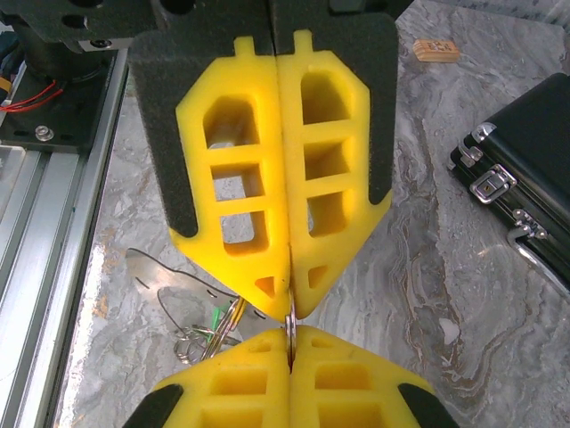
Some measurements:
[INFO] the point at (329, 155) camera distance: 3 in
[INFO] extra depth of the point at (508, 167) over the point at (60, 218): 2 in
[INFO] closest between the point at (155, 316) and the point at (443, 29): The point at (155, 316)
[INFO] range the point at (360, 167) to the point at (443, 29): 23 in
[INFO] the point at (360, 167) depth value: 3 in
